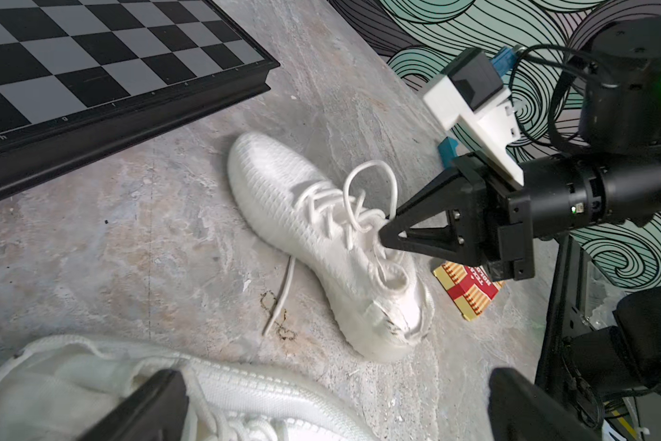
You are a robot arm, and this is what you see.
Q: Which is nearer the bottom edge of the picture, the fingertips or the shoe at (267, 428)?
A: The shoe at (267, 428)
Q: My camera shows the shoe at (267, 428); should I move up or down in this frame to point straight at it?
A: Down
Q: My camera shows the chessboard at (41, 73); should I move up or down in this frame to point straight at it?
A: Up
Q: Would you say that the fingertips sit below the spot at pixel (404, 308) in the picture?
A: Yes
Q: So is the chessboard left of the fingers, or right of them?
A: Left
